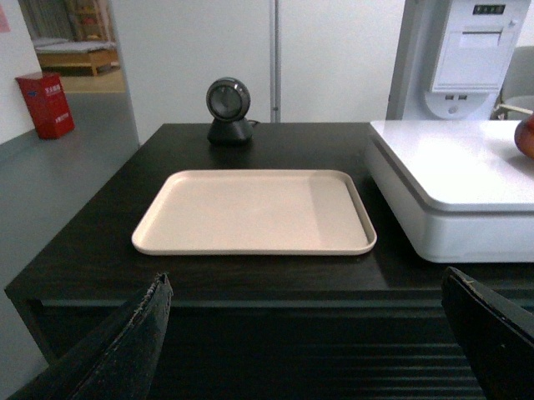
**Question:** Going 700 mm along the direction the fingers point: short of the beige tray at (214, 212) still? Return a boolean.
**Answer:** false

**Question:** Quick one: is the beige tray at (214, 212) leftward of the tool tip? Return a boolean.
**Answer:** true

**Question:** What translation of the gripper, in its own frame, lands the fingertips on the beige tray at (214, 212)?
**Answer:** left: 94 mm; down: 183 mm; forward: 337 mm

